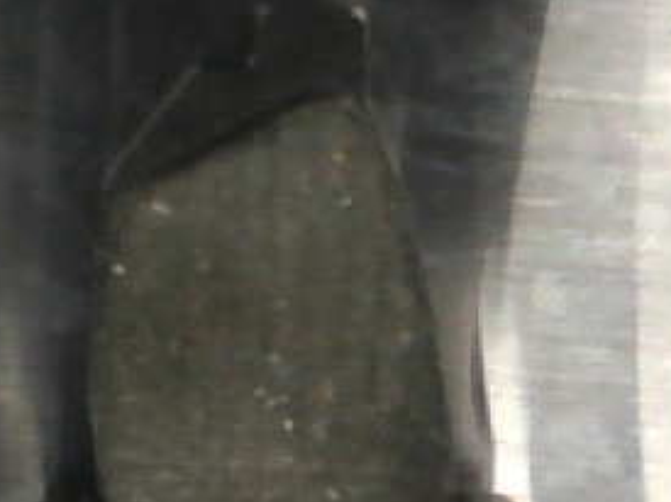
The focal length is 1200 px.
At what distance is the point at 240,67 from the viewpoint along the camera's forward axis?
12.0 centimetres

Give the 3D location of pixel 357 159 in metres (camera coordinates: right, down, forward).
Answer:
(0.002, -0.008, 0.101)

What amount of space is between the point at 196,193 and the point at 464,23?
0.133 feet

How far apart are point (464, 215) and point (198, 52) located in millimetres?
33

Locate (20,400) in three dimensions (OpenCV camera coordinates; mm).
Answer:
(-35, 17, 133)

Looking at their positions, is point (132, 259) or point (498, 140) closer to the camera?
point (132, 259)

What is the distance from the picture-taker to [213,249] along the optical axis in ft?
0.329

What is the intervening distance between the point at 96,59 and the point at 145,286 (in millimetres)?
35

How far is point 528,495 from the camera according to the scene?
13.9cm

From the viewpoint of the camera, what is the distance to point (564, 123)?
0.129m

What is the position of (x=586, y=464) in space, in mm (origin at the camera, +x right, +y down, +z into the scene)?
(28, 24, 139)

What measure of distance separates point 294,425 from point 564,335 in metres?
0.042

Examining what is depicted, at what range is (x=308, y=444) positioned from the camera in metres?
0.106

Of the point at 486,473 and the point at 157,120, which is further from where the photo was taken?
the point at 486,473

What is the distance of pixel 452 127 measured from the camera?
128mm

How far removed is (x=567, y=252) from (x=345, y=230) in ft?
0.128

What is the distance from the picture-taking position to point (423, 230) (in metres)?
0.130

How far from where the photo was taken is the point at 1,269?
129mm

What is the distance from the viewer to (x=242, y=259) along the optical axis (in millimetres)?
101

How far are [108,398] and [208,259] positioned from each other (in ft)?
0.049

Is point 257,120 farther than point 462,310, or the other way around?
point 462,310
